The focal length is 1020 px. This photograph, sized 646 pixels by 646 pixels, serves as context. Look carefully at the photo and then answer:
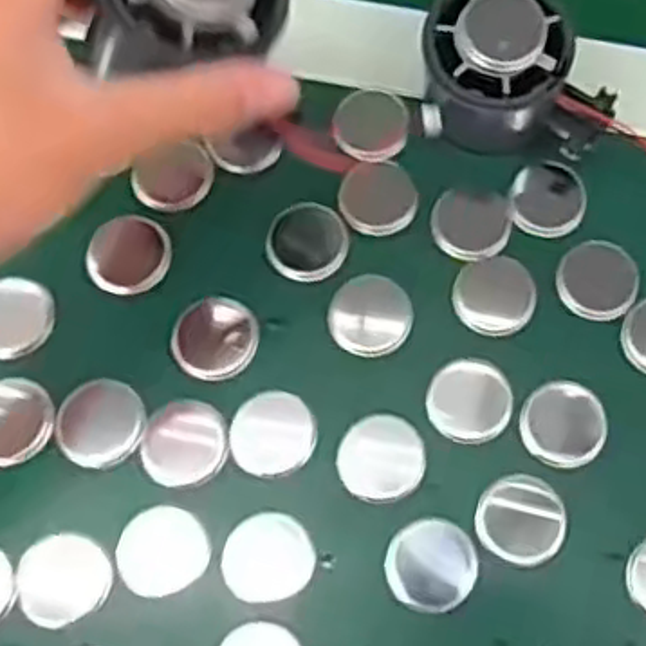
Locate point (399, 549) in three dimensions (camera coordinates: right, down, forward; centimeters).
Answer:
(2.7, 7.8, 35.9)

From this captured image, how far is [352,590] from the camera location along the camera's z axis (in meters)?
0.357

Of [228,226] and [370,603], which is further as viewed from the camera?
[228,226]

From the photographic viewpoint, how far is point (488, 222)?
392 mm

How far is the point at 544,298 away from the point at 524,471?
6.6cm

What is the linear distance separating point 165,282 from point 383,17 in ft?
0.477

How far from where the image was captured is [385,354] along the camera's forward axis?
1.252 ft

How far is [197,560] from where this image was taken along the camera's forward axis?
1.189 ft

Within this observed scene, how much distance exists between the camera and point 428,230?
1.289 feet

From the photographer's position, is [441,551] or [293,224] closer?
[441,551]

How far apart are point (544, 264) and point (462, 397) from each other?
62 millimetres

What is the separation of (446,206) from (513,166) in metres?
0.031

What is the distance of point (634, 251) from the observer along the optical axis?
15.18 inches

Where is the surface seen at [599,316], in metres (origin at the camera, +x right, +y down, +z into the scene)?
(0.105, -0.002, 0.378)

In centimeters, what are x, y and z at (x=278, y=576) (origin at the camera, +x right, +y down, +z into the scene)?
(-1.5, 8.6, 36.0)

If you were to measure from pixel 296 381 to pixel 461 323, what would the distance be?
0.212ft

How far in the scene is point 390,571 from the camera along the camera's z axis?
0.358 metres

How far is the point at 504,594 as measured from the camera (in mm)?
354

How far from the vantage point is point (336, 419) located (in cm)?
37.5

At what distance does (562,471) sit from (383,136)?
148mm

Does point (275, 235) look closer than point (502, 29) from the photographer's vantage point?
No
